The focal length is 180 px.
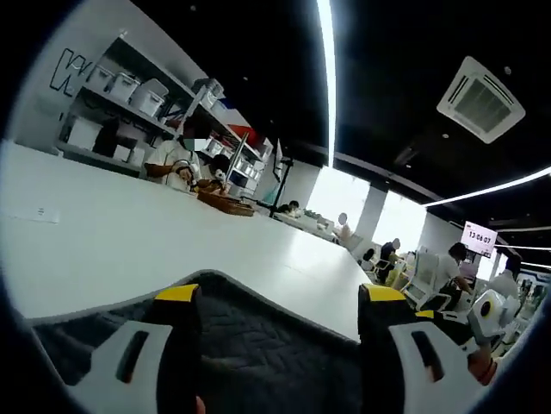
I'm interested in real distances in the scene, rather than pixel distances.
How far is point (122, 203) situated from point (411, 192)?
6.468 m

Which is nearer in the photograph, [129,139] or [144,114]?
[144,114]

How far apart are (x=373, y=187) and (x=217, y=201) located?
5.708 meters

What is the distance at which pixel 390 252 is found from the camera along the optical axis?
4.011 meters

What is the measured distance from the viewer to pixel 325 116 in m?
3.257

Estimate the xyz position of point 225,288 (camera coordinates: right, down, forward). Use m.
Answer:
(-0.069, 0.106, 0.212)

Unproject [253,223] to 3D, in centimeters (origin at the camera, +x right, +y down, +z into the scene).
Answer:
(-13.2, 9.1, 95.4)

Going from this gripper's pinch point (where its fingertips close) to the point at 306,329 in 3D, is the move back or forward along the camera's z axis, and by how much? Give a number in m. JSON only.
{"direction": "forward", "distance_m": 0.058}

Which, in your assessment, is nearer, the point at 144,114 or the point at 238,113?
the point at 144,114

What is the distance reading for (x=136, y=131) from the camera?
71.40 inches

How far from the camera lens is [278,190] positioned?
6.576 feet

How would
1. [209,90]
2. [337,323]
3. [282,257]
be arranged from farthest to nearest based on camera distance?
[209,90] → [282,257] → [337,323]

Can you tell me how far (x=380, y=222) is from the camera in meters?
5.255

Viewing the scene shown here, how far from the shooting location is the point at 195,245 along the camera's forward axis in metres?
0.350

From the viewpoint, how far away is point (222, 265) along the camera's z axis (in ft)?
1.035

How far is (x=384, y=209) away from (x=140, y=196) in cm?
620.9

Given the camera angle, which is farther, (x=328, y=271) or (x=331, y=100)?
(x=331, y=100)

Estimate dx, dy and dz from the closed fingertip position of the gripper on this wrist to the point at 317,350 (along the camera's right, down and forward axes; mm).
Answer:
(47, 113, 31)

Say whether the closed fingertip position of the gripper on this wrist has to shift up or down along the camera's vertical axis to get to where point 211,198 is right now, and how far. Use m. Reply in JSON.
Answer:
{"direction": "up", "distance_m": 0.095}

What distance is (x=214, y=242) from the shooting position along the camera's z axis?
42.1 centimetres

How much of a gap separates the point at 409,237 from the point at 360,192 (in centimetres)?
238.0

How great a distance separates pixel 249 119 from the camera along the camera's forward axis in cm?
428.1

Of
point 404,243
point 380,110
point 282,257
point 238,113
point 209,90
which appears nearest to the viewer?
point 282,257

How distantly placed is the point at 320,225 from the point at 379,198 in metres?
3.397

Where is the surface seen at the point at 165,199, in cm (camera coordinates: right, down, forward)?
(-45.1, -2.7, 62.8)

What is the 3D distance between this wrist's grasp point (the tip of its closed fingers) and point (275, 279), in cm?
24.1

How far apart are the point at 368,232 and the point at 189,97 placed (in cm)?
579.4
